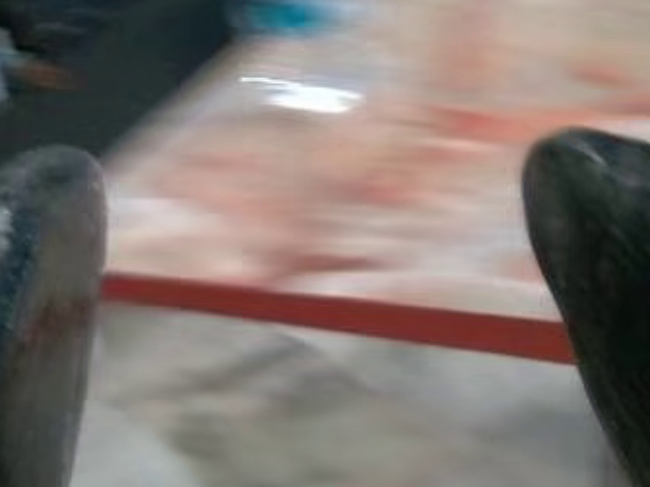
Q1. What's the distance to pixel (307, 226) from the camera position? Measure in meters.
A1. 0.340 m.

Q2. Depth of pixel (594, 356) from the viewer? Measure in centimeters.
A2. 8.6 cm.

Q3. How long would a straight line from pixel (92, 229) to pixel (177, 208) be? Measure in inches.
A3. 11.5 in.

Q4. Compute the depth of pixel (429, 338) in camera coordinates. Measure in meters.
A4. 0.293 m.

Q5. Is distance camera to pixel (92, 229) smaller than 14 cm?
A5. Yes.

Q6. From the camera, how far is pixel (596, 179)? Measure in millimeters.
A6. 83 mm.

